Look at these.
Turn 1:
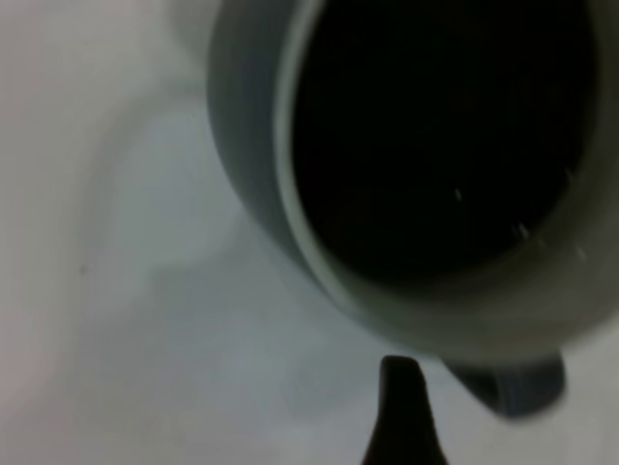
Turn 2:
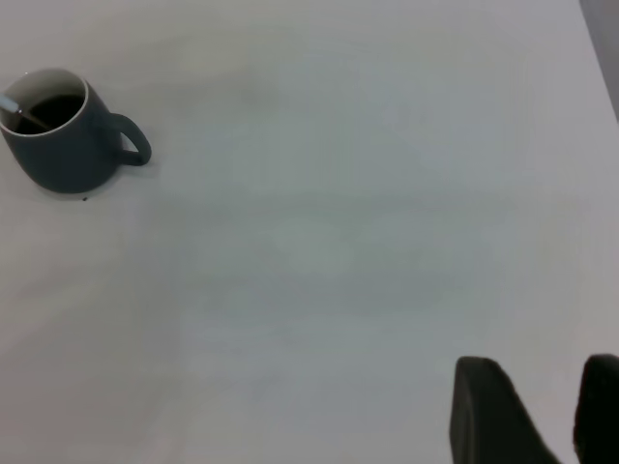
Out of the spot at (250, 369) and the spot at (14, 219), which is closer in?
spot at (250, 369)
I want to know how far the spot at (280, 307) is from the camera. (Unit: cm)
50.1
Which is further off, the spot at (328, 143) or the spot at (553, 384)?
spot at (328, 143)
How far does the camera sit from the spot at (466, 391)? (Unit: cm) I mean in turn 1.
24.0
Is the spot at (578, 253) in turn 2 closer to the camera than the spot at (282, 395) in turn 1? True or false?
false
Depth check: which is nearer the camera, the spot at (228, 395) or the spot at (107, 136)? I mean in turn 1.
spot at (107, 136)
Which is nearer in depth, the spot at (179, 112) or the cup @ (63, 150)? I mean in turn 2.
cup @ (63, 150)
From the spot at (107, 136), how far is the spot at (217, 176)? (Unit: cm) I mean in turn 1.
3.5
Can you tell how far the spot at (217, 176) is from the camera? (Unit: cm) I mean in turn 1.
18.9
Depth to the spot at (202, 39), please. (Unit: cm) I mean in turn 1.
17.5
